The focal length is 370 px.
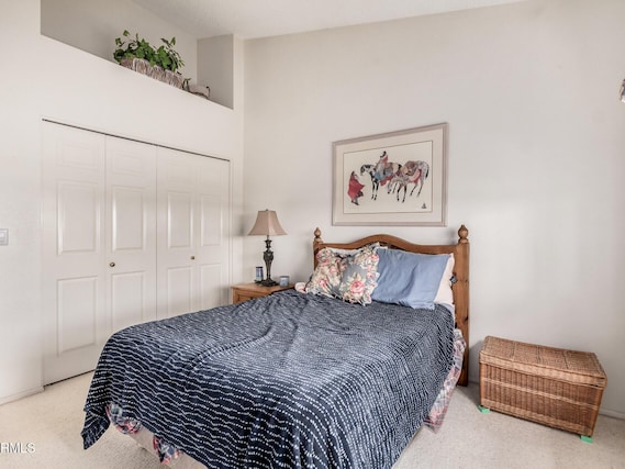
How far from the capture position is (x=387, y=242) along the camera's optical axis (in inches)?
121

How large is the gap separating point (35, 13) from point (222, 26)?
165 cm

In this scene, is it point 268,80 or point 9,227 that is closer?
point 9,227

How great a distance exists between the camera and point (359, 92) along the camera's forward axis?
10.7 ft

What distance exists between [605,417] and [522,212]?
1349 mm

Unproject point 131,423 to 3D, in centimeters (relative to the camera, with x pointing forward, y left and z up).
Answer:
(168, 83, -87)

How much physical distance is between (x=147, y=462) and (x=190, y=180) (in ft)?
8.09

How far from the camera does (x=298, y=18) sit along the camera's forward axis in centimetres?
327

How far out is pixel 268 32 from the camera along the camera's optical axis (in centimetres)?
368

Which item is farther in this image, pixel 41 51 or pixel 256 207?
pixel 256 207

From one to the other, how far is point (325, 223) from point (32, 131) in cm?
234

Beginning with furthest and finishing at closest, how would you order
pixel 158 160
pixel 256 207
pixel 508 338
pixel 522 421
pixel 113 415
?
pixel 256 207
pixel 158 160
pixel 508 338
pixel 522 421
pixel 113 415

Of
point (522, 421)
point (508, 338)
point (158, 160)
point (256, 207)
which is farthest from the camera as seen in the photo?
point (256, 207)

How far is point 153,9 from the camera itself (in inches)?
141

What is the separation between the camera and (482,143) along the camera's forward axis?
2.70m

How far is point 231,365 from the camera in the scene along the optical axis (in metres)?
1.38

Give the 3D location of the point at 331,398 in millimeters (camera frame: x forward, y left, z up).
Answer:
(1172, -59, -519)

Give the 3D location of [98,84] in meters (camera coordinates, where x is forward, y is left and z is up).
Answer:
(2.83, 1.65, 1.16)

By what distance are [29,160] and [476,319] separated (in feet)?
10.9

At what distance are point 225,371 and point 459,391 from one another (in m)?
1.95

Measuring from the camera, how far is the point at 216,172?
3841 mm

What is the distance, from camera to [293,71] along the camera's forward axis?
3666mm

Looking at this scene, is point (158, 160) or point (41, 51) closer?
point (41, 51)
